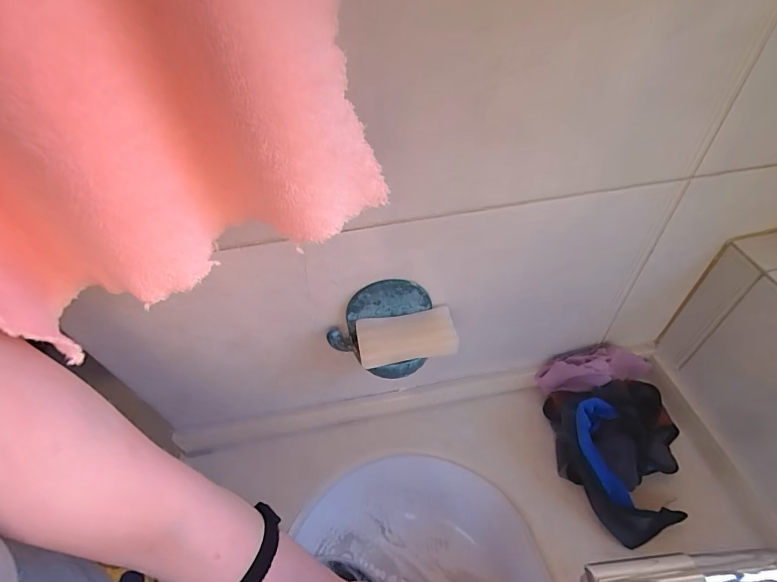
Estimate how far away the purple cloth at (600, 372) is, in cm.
54.6
